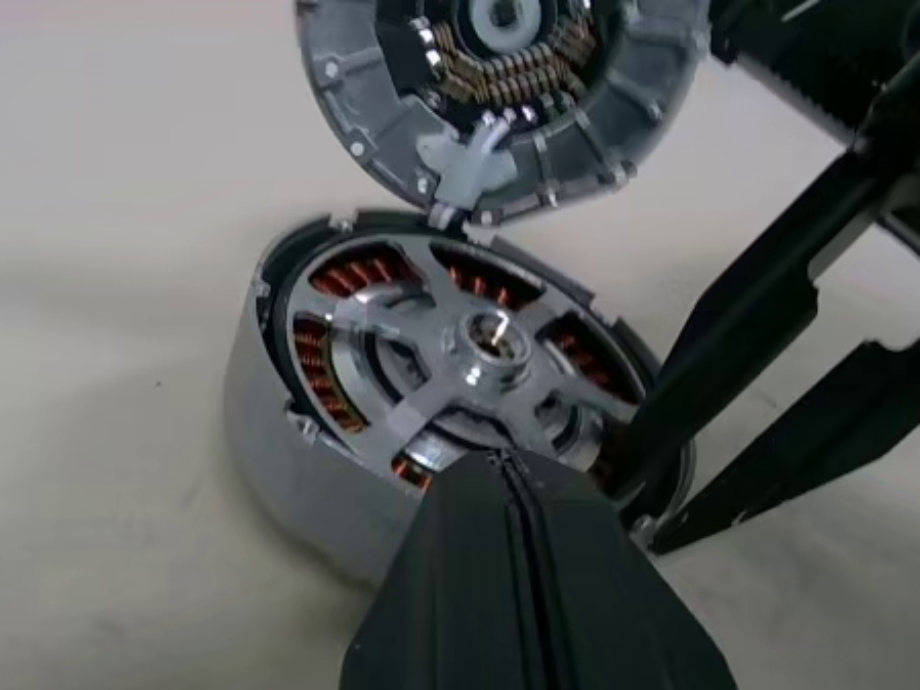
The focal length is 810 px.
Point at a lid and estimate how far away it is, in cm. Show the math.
Pixel: (498, 64)
Edge pixels: (308, 71), (691, 71)
Size in pixels = 691 - 308 = 383 px
Physical size ≈ 6.9 cm
Depth = focal length · physical size / size in pixels = 810 · 6.9 / 383 = 14.6 cm
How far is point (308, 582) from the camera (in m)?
0.151
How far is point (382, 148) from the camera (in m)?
0.158
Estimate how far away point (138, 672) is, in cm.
13.3
